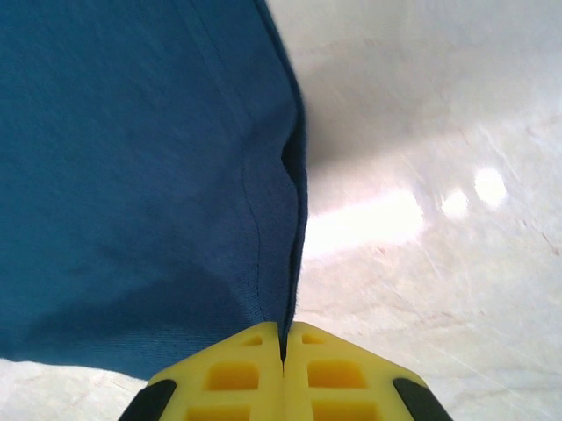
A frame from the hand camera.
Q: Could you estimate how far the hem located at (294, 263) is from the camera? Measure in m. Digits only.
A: 0.142
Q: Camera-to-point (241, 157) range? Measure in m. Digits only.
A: 0.136
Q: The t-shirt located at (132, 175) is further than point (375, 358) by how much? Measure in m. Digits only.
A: 0.081
